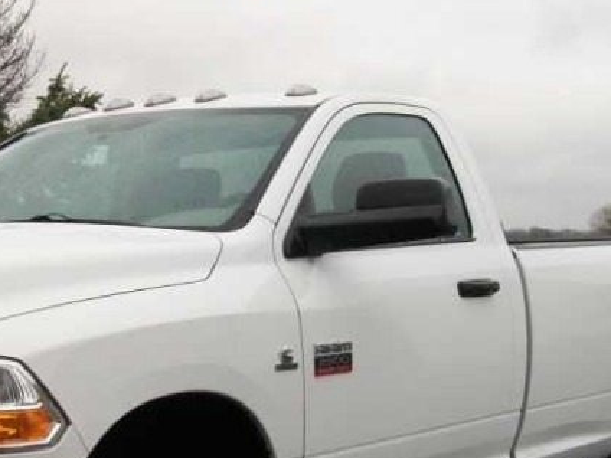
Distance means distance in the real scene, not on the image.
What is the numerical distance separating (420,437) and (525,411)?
79 centimetres

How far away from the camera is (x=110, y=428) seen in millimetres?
3472

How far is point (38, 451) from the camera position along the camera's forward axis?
327 centimetres

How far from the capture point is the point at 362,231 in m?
4.26

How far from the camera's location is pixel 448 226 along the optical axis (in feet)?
15.4

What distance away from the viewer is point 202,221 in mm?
4383

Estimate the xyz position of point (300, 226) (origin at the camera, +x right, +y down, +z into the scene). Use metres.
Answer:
(-0.02, -0.01, 4.32)

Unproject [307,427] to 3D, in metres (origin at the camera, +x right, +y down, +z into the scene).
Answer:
(0.01, 0.61, 4.16)

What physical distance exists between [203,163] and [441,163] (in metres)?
1.20

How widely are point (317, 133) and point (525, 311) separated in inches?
47.7

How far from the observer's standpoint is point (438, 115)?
5.67 metres

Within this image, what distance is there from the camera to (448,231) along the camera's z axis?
15.6 feet

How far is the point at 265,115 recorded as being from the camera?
4.92 metres

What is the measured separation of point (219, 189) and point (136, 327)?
1.04 meters

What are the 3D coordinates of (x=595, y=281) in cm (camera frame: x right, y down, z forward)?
(122, 23, 590)

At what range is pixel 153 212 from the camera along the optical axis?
4.55 metres

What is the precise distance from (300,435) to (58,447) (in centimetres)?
102
